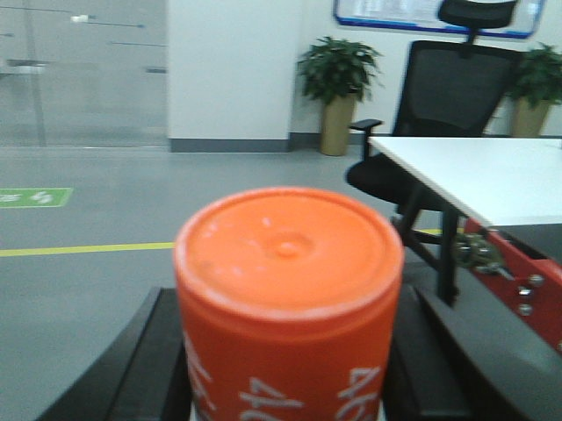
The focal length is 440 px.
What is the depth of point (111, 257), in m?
2.000
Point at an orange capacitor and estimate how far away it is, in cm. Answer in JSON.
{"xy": [289, 290], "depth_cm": 7.6}
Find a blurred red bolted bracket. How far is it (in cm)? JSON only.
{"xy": [518, 273], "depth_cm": 70.9}
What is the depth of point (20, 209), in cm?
236.2
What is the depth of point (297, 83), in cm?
372.6
